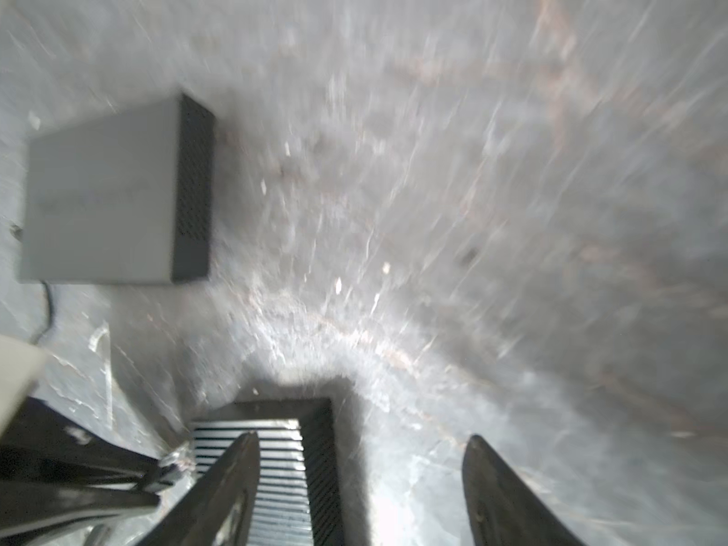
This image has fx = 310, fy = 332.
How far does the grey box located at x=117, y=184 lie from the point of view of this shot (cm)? It's roughly 19 cm from the lens.
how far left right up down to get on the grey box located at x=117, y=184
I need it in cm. Go 15 cm to the left and 5 cm up.
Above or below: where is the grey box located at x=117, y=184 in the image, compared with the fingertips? In the image, the grey box located at x=117, y=184 is above the fingertips.
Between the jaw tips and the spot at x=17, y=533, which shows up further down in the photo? The spot at x=17, y=533 is further down in the photo.
